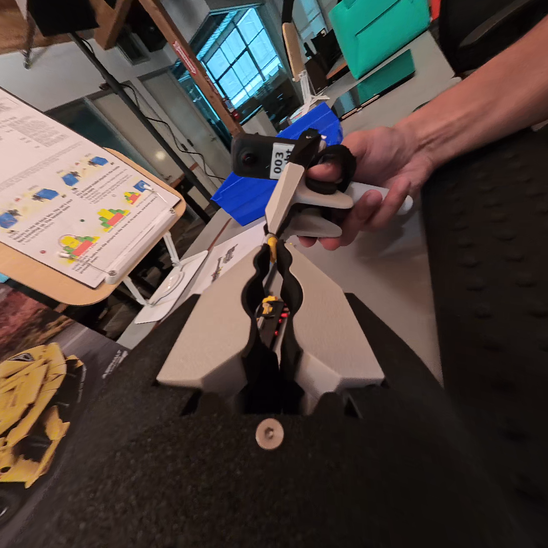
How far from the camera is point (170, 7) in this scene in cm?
425.1

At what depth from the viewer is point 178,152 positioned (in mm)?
4744

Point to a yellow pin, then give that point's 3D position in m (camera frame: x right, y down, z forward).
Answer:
(271, 247), at (-0.001, -0.015, 0.136)

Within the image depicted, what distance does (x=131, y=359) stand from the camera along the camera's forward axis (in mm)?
69

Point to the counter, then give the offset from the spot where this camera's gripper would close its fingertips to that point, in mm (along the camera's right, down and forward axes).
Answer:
[370, 284], offset (100, 25, 85)

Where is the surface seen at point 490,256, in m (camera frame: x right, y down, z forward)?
(0.156, -0.013, 0.166)

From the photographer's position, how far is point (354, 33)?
36.22 inches

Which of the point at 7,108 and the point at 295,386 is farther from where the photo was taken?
the point at 7,108

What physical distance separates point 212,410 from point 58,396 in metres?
0.42

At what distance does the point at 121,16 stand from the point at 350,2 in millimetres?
4782

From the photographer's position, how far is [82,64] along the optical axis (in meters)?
3.57

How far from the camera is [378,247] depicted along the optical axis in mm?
266

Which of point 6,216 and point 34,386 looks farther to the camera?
point 6,216

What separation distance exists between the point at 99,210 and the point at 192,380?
55.2 cm

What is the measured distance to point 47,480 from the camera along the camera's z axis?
289mm

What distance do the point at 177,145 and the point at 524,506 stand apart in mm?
5773

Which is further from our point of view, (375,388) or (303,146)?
(303,146)

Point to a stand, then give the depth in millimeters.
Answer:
(74, 201), 455 millimeters

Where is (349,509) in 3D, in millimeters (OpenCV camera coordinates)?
(13, 41, 40)

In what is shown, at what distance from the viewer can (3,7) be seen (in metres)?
2.90
